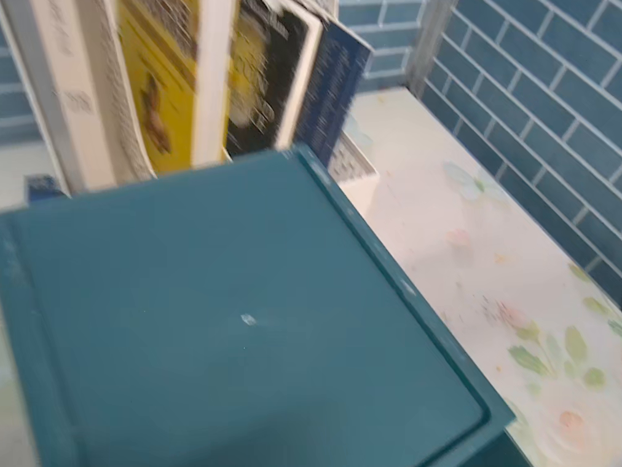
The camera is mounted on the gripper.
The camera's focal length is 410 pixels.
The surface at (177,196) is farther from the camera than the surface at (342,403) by 6cm.
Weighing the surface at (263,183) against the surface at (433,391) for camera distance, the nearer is the surface at (433,391).
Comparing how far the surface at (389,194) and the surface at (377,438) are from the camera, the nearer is the surface at (377,438).
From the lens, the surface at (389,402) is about 18cm away.
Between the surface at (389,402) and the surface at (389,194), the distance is 48cm.
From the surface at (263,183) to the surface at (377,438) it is 15cm.
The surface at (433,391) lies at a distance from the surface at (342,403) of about 5cm.
